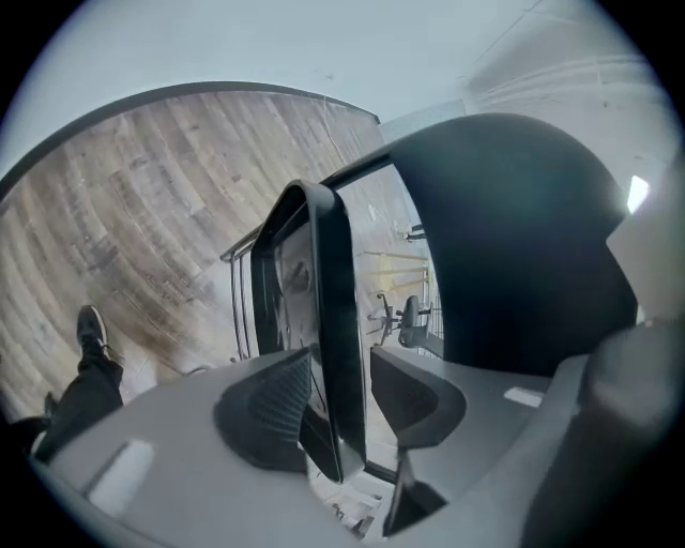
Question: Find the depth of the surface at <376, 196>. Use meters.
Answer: ~2.249 m

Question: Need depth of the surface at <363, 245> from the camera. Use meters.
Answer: ~1.744 m

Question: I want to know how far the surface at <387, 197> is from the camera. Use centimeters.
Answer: ~275.3 cm

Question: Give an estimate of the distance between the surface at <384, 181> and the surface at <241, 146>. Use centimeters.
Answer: ~268.7 cm

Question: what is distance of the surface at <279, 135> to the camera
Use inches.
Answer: ~33.7 in

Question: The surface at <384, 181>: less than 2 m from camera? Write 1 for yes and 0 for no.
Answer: 0

